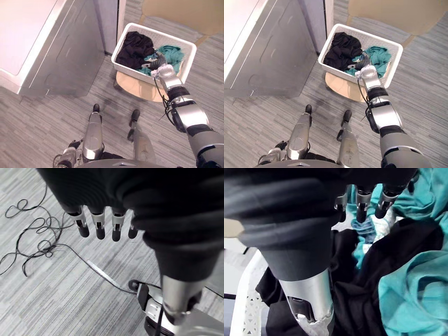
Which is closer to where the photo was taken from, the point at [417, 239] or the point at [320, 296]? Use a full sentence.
From the camera's viewpoint, the closer of the point at [417, 239] and the point at [320, 296] is the point at [320, 296].
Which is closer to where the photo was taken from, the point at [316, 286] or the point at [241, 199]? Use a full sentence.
From the camera's viewpoint, the closer of the point at [316, 286] and the point at [241, 199] is the point at [241, 199].
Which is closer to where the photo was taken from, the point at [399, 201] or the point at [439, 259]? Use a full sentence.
From the camera's viewpoint, the closer of the point at [399, 201] and the point at [439, 259] is the point at [439, 259].
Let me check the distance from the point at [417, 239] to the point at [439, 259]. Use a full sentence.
Going straight from the point at [417, 239] to the point at [439, 259] covers 5.0 centimeters.
